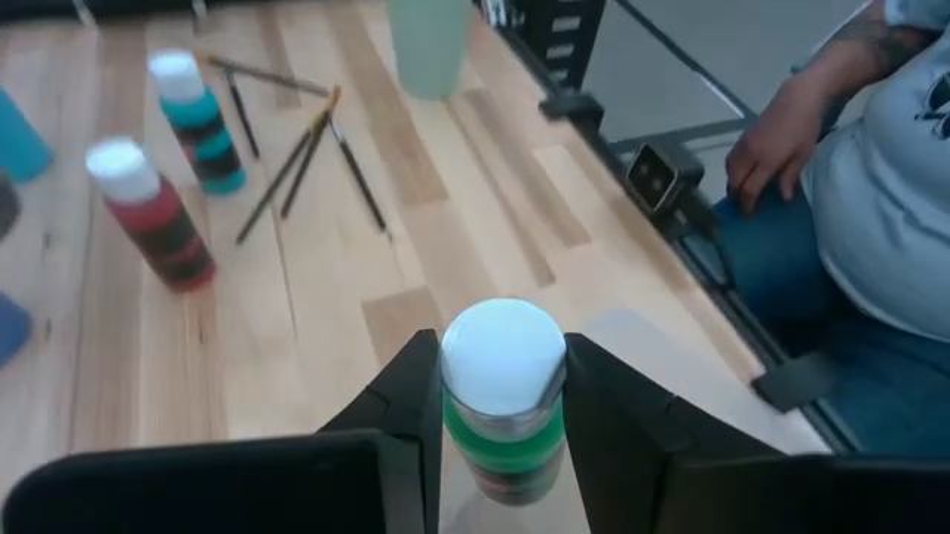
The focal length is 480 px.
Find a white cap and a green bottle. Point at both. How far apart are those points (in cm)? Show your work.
White cap: pixel (120, 168), depth ~ 23.6 cm
Green bottle: pixel (434, 42), depth ~ 41.0 cm
Gap in the image plane ~ 20.2 cm
Depth gap = 41.0 - 23.6 = 17.4 cm
Distance = sqrt(gap in the image plane**2 + depth gap**2) = sqrt(20.2**2 + 17.4**2) = 26.7 cm
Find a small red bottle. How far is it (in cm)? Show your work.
Position in the image: (143, 200)
Edges: (101, 142), (203, 284)
Size in the image = sqrt((203 - 101)**2 + (284 - 142)**2) = 175 px
True size ~ 9.9 cm
Depth = focal length * true size / size in the image = 480 * 9.9 / 175 = 27.2 cm
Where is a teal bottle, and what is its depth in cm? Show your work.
Position in the image: (186, 97)
Edges: (175, 132), (219, 110)
Size in the image = sqrt((219 - 175)**2 + (132 - 110)**2) = 49 px
True size ~ 3.1 cm
Depth = focal length * true size / size in the image = 480 * 3.1 / 49 = 30.4 cm
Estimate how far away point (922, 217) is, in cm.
52.7
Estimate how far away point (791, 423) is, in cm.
28.7
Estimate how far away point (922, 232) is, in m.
0.528
